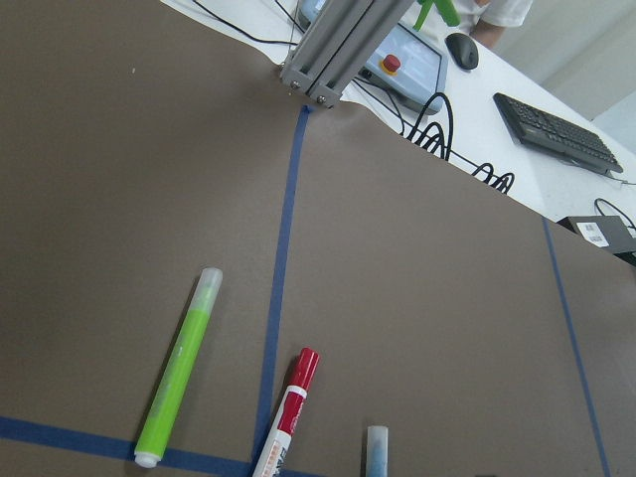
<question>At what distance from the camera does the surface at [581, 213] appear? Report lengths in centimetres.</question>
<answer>87.0</answer>
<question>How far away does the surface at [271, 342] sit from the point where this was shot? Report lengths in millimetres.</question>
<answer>345</answer>
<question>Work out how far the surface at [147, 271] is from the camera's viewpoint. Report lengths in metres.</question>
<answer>0.322</answer>
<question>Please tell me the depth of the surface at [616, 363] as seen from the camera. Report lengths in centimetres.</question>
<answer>54.8</answer>
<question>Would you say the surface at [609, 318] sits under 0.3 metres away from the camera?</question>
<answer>Nope.</answer>
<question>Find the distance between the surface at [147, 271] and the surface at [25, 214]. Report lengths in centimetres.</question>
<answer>8.4</answer>
